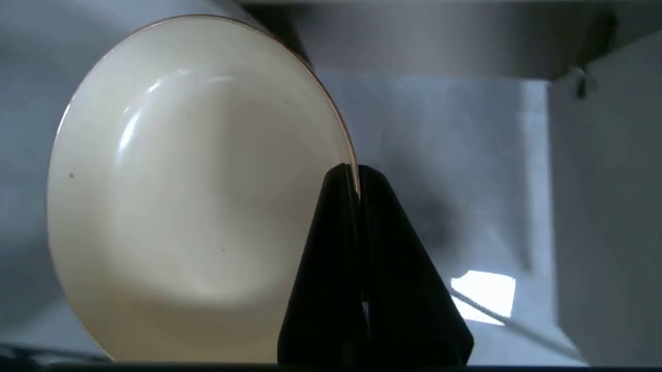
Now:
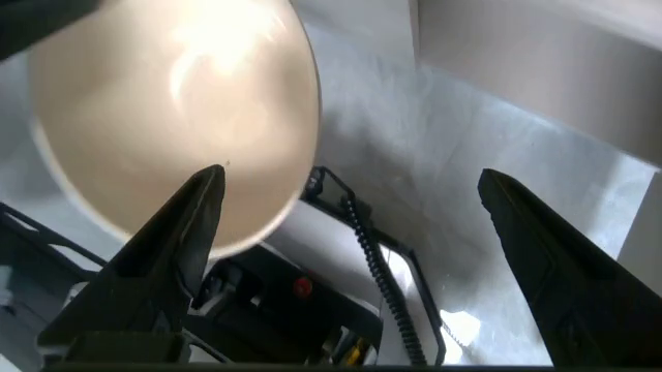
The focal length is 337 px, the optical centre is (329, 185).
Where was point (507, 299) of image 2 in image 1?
[488, 245]
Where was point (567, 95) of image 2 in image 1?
[448, 50]
